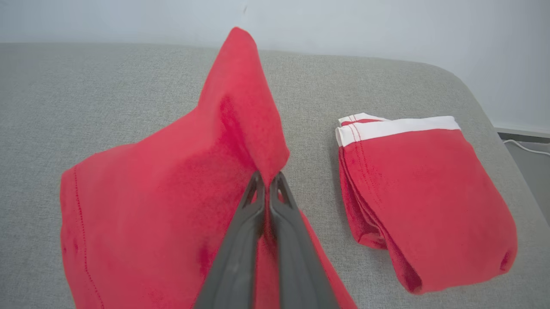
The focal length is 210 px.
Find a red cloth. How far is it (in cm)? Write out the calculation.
Location: (428, 213)
Edge pixels: (410, 119), (444, 288)
Apparent span = sqrt((444 - 410)^2 + (288 - 119)^2) = 172 px
True span: about 15.5 cm
Depth = focal length * true span / apparent span = 210 * 15.5 / 172 = 18.9 cm
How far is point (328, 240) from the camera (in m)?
0.20
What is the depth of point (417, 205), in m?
0.19
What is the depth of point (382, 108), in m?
0.30
